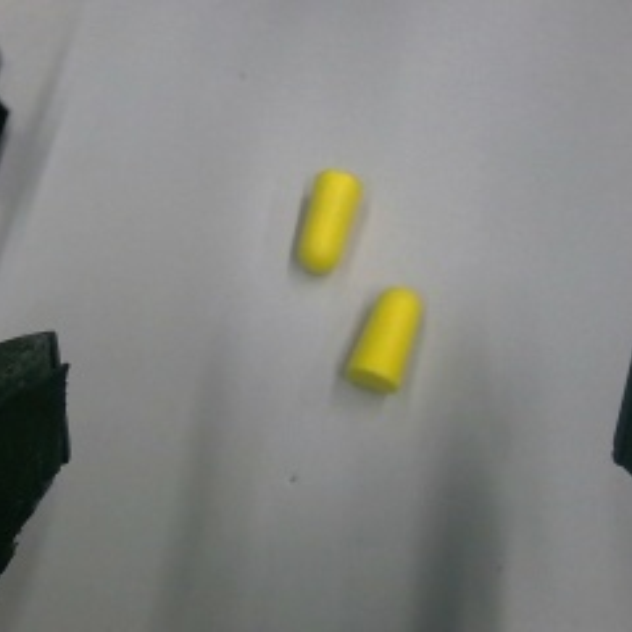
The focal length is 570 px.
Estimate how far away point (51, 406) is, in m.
0.082
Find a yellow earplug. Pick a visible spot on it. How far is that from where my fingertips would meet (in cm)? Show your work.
Where the fingertips would meet: pixel (338, 354), depth ≈ 11.4 cm
Yellow earplug: pixel (388, 335), depth ≈ 12.8 cm
Forward = object depth − fingertip depth = 12.8 − 11.4 = 1.4 cm
Right of the fingertips ≈ 1.3 cm
Down from the fingertips ≈ -0.3 cm
Distance = √(forward² + right² + down²) = √(1.4² + 1.3² + (-0.3)²) = 1.9 cm
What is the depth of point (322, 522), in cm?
12.7
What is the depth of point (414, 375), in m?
0.137
